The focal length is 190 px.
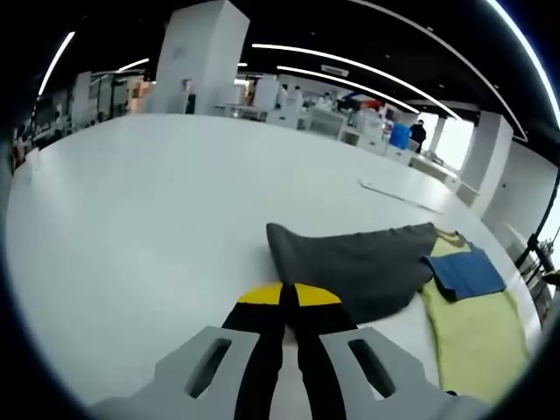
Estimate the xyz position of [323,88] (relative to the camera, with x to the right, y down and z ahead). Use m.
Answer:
(1.279, -4.240, 5.687)

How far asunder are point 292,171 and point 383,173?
378 mm

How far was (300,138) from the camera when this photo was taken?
76.7 centimetres

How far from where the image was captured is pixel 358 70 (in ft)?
14.94

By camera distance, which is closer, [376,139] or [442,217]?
[442,217]

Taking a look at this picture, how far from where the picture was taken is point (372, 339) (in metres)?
0.05

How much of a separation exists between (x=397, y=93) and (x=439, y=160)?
3362 millimetres

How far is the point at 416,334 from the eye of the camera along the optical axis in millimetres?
123

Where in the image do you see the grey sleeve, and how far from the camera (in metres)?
(360,262), 0.198 metres

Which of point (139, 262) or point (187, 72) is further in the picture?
point (187, 72)

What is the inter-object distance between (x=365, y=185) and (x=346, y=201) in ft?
0.46

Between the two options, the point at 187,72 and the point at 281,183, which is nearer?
the point at 281,183

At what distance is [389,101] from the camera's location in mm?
5367

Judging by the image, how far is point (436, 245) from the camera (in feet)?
0.85

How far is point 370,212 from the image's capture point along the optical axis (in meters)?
0.33

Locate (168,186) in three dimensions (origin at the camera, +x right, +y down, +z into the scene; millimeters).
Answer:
(-199, -32, 262)

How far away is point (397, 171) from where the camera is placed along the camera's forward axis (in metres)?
0.71

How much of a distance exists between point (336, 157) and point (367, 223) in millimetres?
371
